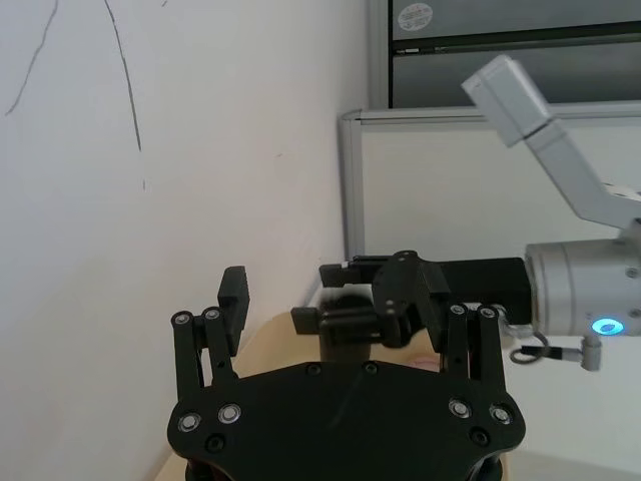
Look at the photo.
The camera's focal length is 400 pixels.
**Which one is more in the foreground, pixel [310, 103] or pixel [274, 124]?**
Pixel [274, 124] sits closer.

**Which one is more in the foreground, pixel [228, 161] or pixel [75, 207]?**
Pixel [75, 207] sits closer.

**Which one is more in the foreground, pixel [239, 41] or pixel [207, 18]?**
Pixel [207, 18] sits closer.

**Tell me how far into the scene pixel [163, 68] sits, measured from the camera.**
The depth is 11.2 inches.

